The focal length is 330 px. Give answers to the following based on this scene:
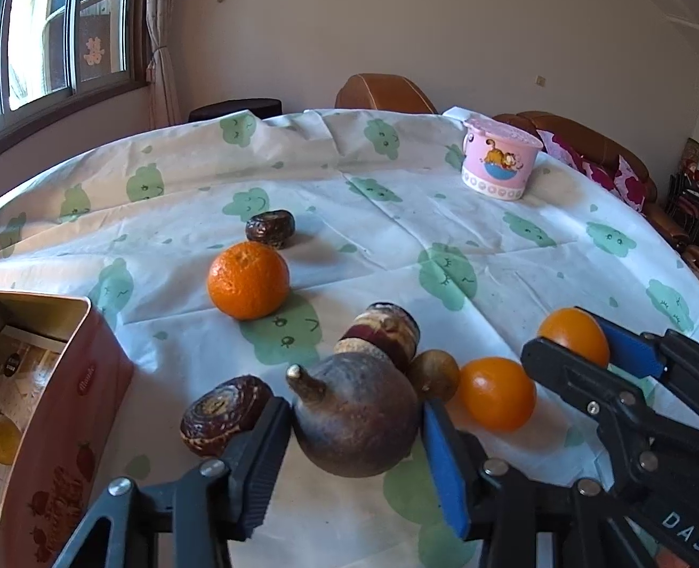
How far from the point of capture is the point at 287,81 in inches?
78.96

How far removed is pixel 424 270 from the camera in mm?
223

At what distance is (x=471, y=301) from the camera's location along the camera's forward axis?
0.670ft

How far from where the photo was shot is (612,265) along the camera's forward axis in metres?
0.27

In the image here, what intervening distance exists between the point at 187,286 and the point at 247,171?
0.18 meters

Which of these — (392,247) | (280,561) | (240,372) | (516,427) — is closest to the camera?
(280,561)

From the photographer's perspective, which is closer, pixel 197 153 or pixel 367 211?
pixel 367 211

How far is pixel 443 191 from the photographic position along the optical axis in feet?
1.16

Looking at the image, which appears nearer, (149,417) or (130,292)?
(149,417)

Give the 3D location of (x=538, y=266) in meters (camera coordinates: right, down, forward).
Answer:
(0.165, -0.020, 0.253)

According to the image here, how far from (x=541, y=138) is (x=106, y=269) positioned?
2569 millimetres

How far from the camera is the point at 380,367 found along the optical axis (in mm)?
110

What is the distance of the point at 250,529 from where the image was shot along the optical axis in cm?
6.1

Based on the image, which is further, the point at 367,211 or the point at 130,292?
the point at 367,211

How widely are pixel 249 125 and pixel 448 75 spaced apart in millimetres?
2359

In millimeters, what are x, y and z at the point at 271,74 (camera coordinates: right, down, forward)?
(-556, -1522, 1955)

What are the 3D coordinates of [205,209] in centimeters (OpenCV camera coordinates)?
(-13.4, -7.3, 28.0)

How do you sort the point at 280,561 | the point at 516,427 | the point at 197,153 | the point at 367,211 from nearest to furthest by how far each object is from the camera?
1. the point at 280,561
2. the point at 516,427
3. the point at 367,211
4. the point at 197,153

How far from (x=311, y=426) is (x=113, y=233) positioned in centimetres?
27.2

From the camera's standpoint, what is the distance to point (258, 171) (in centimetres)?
33.3

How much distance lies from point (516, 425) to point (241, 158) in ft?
1.14

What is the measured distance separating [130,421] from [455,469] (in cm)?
14.3

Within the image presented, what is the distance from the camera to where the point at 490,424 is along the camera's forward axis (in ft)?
0.40
